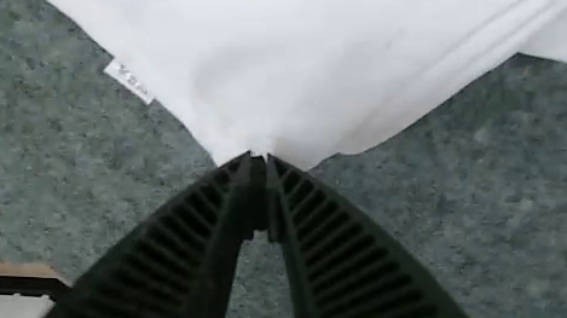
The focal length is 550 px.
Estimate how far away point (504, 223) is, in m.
0.18
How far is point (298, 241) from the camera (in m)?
0.10
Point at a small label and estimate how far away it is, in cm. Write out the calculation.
Position in the image: (117, 70)
Edges: (109, 65), (153, 97)
Size in pixels = √((153 − 109)² + (97 − 65)²) = 54 px
Physical size ≈ 1.7 cm
Distance from the camera = focal length × physical size / size in pixels = 550 × 1.7 / 54 = 17.3 cm
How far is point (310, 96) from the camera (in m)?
0.16
